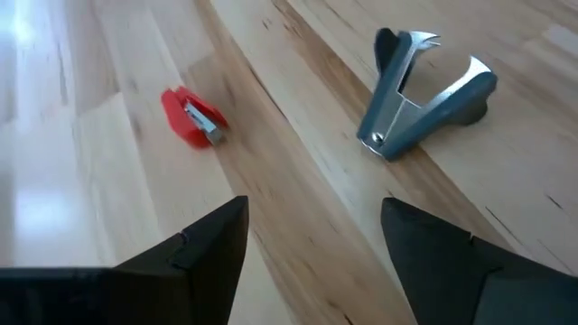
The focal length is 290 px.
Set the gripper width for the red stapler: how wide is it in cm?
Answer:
2.3 cm
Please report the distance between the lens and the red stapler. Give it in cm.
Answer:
15.9 cm
